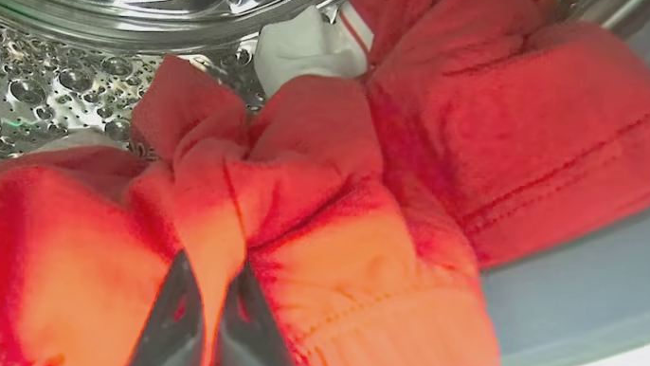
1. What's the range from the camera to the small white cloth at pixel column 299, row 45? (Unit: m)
around 0.355 m
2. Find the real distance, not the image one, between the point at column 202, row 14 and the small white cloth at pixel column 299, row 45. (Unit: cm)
around 11.3 cm
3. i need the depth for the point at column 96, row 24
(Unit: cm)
around 37.8 cm
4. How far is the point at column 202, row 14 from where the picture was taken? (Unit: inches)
around 16.0 in
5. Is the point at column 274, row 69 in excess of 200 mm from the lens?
yep
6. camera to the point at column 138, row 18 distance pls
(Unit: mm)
around 390 mm
